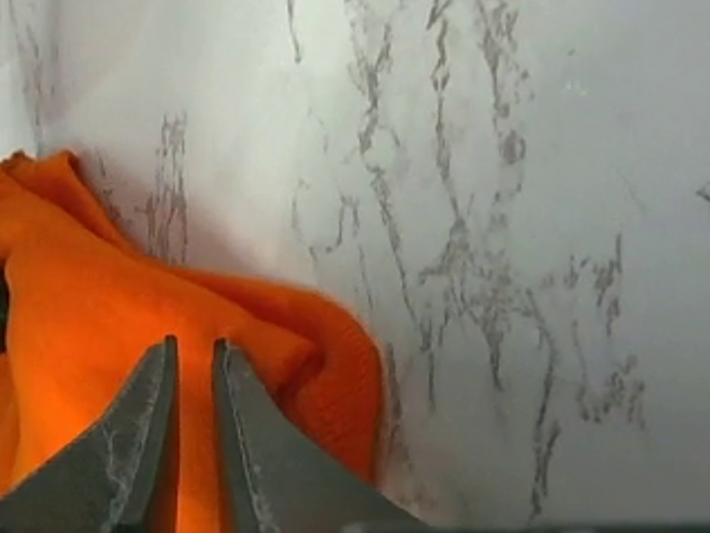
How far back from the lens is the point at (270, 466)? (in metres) 0.09 metres
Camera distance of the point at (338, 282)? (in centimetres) 14 centimetres
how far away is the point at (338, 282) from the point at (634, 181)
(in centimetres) 6 centimetres
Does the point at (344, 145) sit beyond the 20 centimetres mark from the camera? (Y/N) N
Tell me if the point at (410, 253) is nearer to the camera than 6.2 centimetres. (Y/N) N
